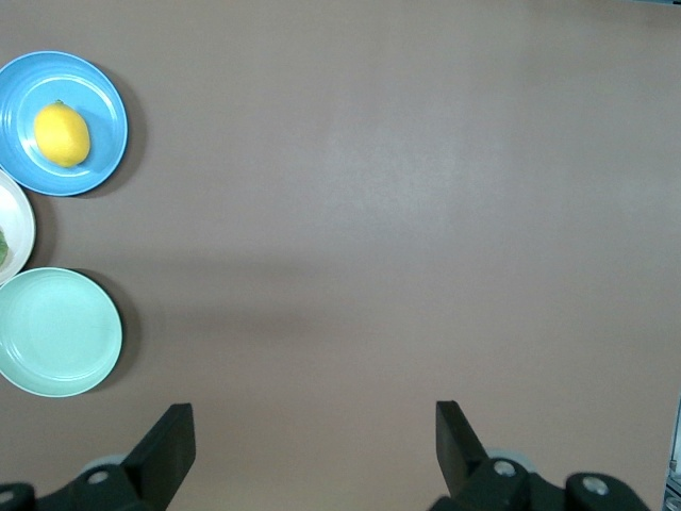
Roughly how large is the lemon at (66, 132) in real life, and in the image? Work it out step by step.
True size ≈ 6.7 cm
Edges: (38, 147), (85, 123)
Apparent size = √((85 - 38)² + (147 - 123)²) = 53 px
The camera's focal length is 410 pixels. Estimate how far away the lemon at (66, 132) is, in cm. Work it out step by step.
Distance from the camera = focal length · true size / apparent size = 410 · 6.7 / 53 = 51.8 cm
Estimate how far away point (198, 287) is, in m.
0.635
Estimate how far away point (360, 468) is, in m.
0.677
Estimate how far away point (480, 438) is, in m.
0.678
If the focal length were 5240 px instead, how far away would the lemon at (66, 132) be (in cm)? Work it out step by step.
Distance from the camera = focal length · true size / apparent size = 5240 · 6.7 / 53 = 662.4 cm
